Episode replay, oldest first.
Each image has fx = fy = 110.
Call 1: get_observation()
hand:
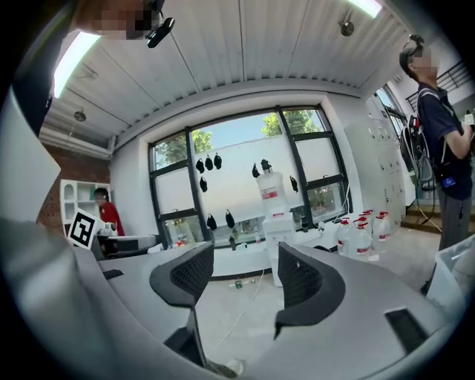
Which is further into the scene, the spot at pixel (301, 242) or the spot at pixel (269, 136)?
the spot at pixel (269, 136)
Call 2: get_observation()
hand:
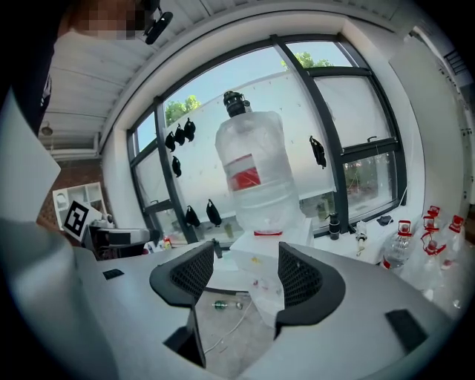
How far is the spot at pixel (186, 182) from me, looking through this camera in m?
1.22 metres
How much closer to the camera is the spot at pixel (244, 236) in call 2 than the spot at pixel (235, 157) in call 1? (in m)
1.32 metres
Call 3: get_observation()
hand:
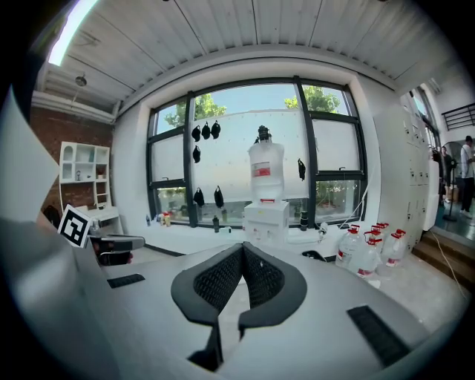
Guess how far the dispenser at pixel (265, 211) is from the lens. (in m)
0.76 metres
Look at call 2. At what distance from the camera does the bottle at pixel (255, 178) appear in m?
0.34 metres
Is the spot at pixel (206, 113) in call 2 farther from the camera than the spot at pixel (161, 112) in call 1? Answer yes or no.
no
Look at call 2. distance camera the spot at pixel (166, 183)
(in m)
1.20 metres
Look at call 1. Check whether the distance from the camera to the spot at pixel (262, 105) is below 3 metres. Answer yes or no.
yes
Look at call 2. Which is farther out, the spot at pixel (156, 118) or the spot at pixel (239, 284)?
the spot at pixel (156, 118)
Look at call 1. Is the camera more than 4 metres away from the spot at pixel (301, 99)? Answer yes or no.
no
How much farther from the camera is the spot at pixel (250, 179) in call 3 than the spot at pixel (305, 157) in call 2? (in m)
0.60 metres
